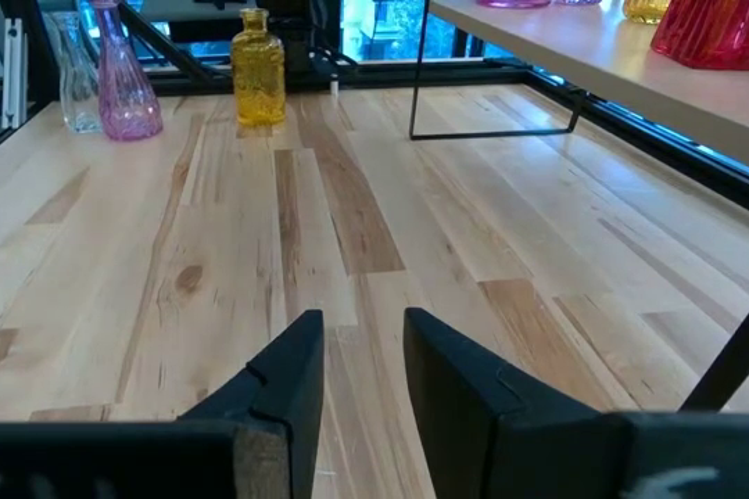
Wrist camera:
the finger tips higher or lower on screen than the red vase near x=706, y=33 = Lower.
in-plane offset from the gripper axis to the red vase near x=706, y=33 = Right: 17.2 centimetres, then up: 7.8 centimetres.
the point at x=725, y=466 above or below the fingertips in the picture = Below.
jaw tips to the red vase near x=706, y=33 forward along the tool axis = 14.0 centimetres.
